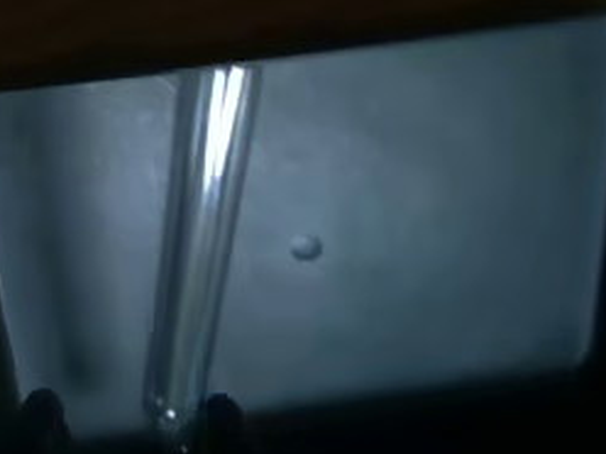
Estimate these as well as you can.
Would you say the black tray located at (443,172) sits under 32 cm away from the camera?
yes

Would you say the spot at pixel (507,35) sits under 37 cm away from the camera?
yes

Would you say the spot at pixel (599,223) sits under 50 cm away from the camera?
yes

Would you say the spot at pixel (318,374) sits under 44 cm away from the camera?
yes

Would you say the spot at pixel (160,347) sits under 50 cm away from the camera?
yes

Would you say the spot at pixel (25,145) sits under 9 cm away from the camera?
no

